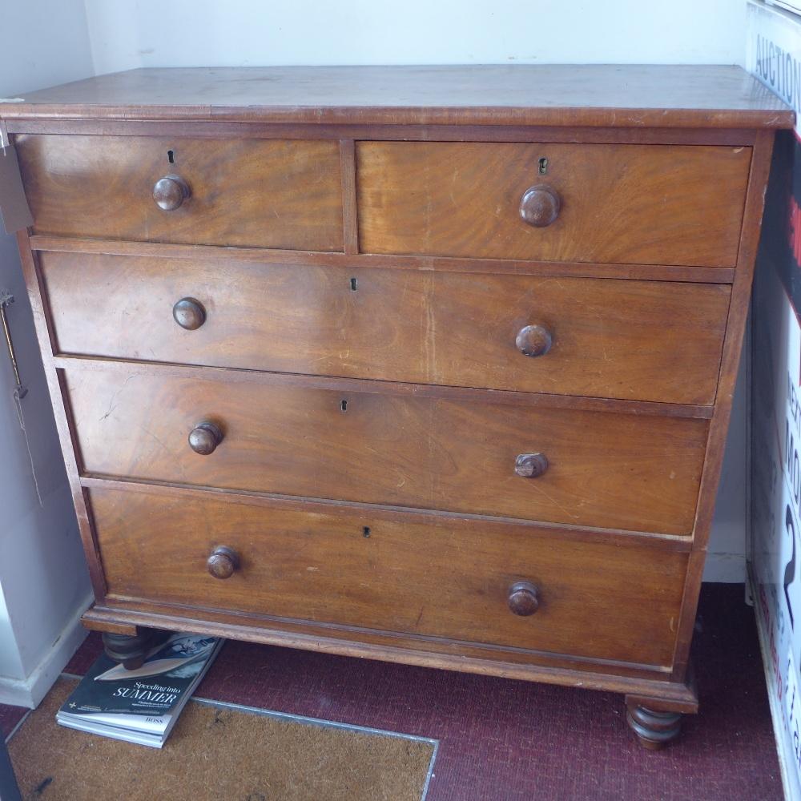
How long does the long drawer at pixel (396,324) measure from end to end?
(1) 0.9 m
(2) 0.5 m
1

camera to the long drawer at pixel (396,324) distance pls
(1) 1.8 m
(2) 1.1 m
(3) 2.7 m
1

From end to end, how long is the magazine at pixel (140,691)?
(1) 0.3 m
(2) 0.2 m
1

Looking at this picture, how long is the bun foot at pixel (132,646)? Roughly is fine.
0.1 m

Find the real distance, not the image one, between the bun foot at pixel (132,646) and the long drawer at pixel (396,324).
(1) 1.4 m
(2) 4.8 m
(3) 0.7 m
(4) 2.6 m
3

From where this photo was taken, how far away is the magazine at pixel (140,691)?
(1) 2.1 m
(2) 3.4 m
1

